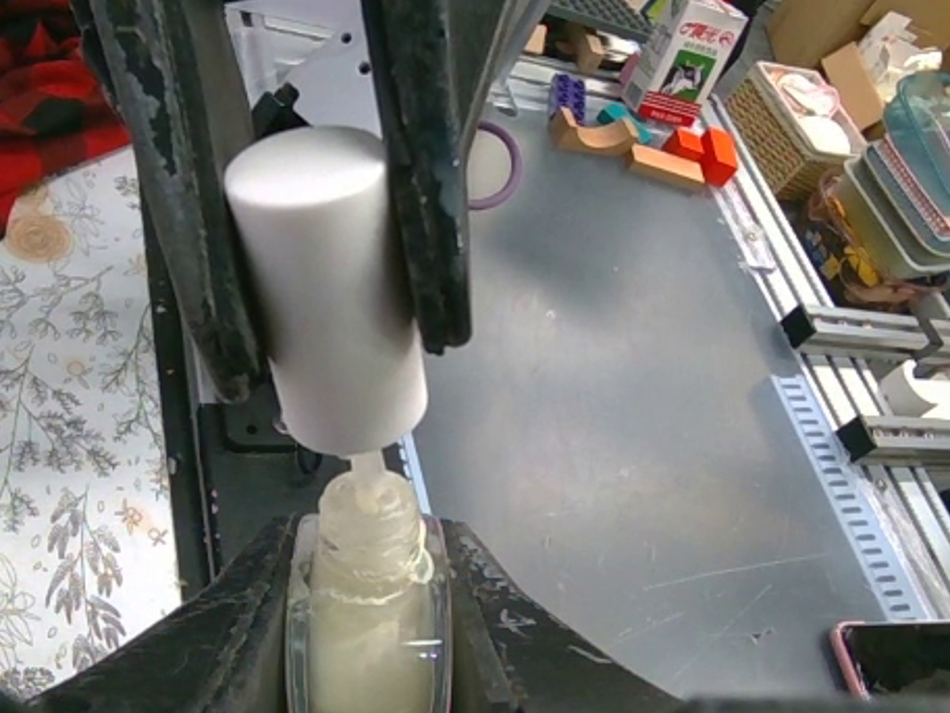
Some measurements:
If a spotlight crossed the photo starting at the right edge, would it light the white cylindrical cap located at (308, 194) after or before lighting the centre?

after

Compared with the left side of the image, does the right side show less or more of the white cylindrical cap located at (308, 194)?

less

